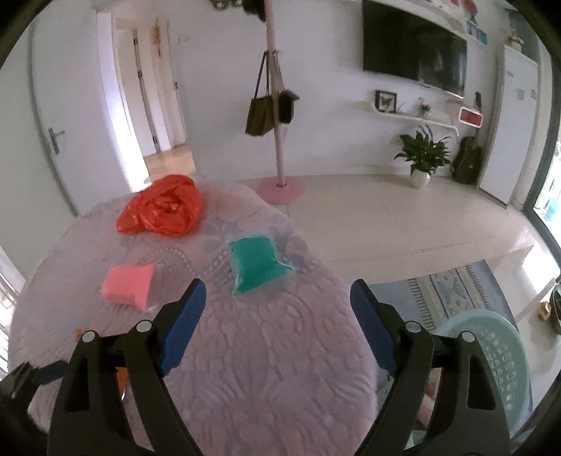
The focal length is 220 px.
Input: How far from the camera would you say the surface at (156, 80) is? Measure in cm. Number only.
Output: 208.6
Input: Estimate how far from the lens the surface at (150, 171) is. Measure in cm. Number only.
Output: 227.3
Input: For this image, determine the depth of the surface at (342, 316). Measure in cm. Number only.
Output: 15.9
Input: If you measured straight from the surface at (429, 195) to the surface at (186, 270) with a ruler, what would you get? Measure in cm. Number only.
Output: 190.1
